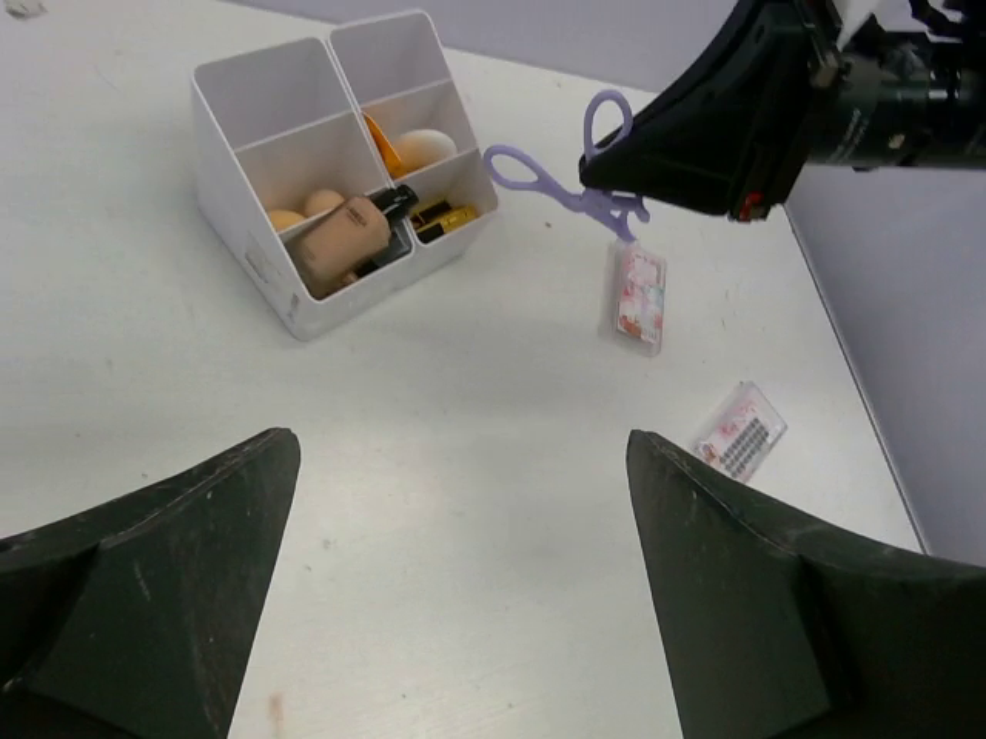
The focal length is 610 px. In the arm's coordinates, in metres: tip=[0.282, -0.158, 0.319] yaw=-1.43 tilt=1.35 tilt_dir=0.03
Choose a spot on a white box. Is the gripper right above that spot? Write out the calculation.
White box: pixel (265, 162)
Where the gripper would land: (279, 575)
Error right in the picture ~ -0.060 m
Error up in the picture ~ 0.249 m
Picture right, in the arm's axes = (cos(yaw), sin(yaw)) = (cos(-1.43), sin(-1.43)) = (0.140, -0.990)
Picture up, in the arm's axes = (-sin(yaw), cos(yaw)) = (0.990, 0.140)
Move = error right * picture right + error up * picture up = -0.060 * (0.140, -0.990) + 0.249 * (0.990, 0.140) = (0.238, 0.094) m
Goal = tip + move = (0.282, -0.158) + (0.238, 0.094) = (0.520, -0.064) m
Length of the move = sqrt(0.238**2 + 0.094**2) = 0.256 m
Lined up (within 0.02 m)? 0.256 >= 0.02, so no
